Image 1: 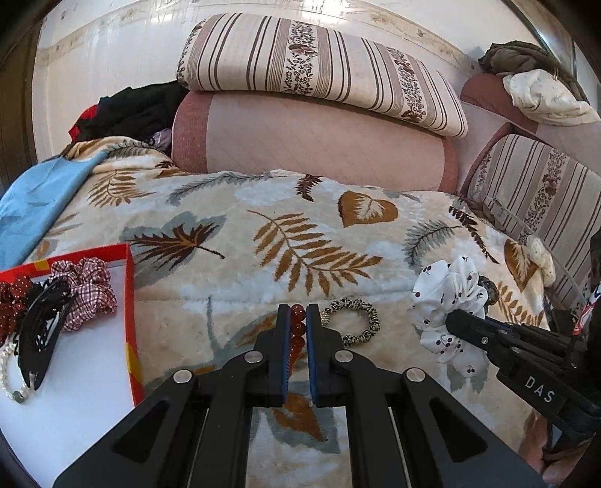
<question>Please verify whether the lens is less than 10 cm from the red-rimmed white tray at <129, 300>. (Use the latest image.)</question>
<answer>no</answer>
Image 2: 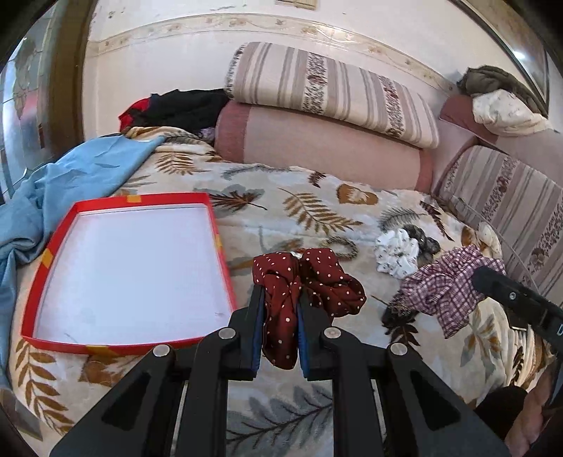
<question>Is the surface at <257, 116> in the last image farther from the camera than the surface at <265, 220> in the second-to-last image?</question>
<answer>yes</answer>
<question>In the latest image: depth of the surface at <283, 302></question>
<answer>10.3 cm</answer>
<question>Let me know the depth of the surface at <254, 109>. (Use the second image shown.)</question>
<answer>58.1 cm</answer>
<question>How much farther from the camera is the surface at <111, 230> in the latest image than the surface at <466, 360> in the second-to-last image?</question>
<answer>13.3 cm</answer>
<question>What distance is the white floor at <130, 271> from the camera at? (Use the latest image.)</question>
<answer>21.8 cm</answer>
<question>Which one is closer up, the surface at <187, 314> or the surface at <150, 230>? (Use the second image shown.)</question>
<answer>the surface at <187, 314></answer>
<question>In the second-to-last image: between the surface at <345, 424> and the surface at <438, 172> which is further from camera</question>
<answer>the surface at <438, 172></answer>
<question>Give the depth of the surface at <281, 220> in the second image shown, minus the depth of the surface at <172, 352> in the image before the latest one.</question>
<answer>22.5 cm</answer>
